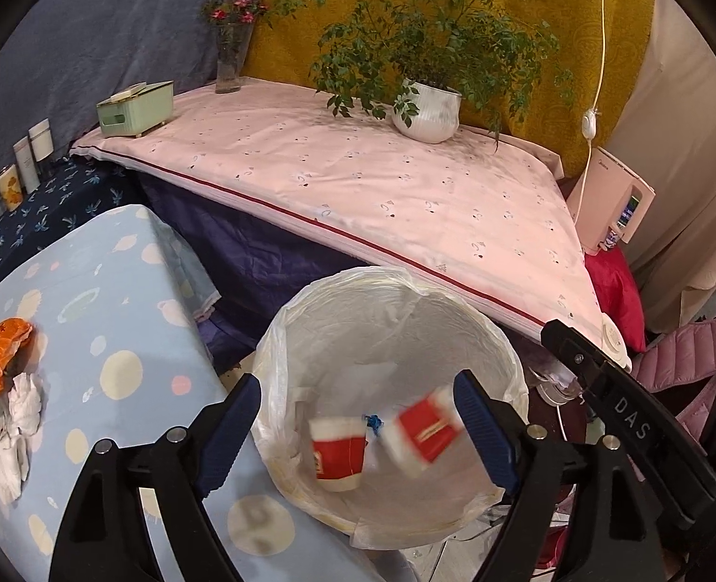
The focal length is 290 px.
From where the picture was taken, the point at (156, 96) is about 43.5 cm away.
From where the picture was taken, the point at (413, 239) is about 32.3 cm away.
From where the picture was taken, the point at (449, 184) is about 45.5 cm away.
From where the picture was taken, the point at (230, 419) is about 8.5 cm away.
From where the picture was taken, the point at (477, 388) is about 9.7 cm away.
